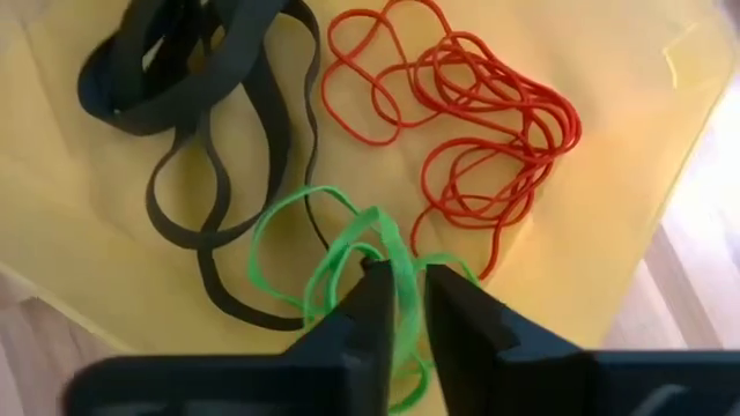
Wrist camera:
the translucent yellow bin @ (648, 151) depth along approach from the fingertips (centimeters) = 9.2
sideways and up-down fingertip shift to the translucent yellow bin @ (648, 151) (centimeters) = right by 12.7 / up by 1.6
